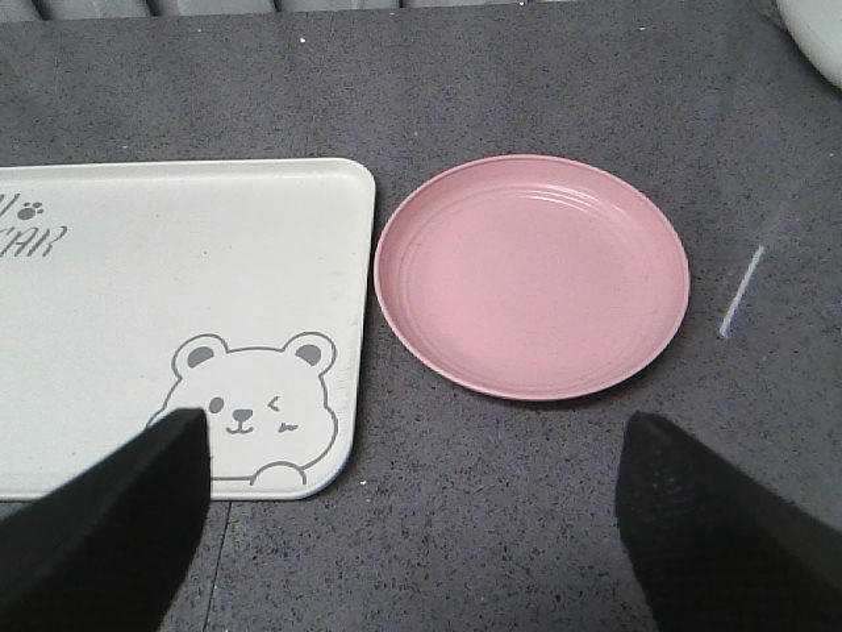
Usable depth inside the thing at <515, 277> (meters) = 0.022
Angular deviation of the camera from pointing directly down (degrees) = 35
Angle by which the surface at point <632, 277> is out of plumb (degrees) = 67
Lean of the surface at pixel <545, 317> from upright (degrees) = 88
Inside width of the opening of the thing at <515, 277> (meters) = 0.189
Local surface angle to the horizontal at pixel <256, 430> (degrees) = 0
